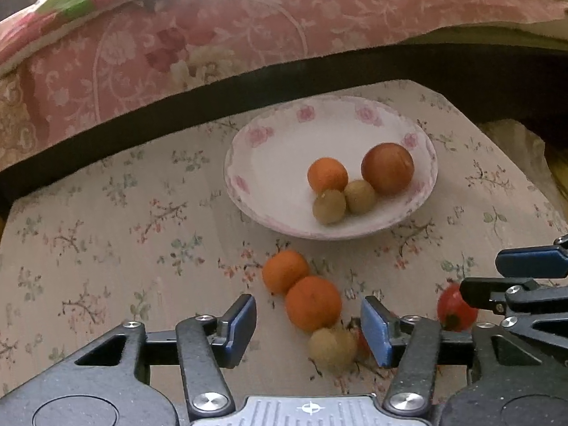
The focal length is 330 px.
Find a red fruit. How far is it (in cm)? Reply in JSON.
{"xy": [456, 316], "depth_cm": 19.1}
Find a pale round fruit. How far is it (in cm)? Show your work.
Pixel: (329, 205)
Endpoints: (329, 189), (329, 224)
Span in pixels = 224 - 189 = 35 px
True span ≈ 2.6 cm
Depth = focal length * true span / span in pixels = 330 * 2.6 / 35 = 24.5 cm
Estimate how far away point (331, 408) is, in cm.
6.1
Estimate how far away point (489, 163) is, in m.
0.31
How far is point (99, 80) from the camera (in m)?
0.29
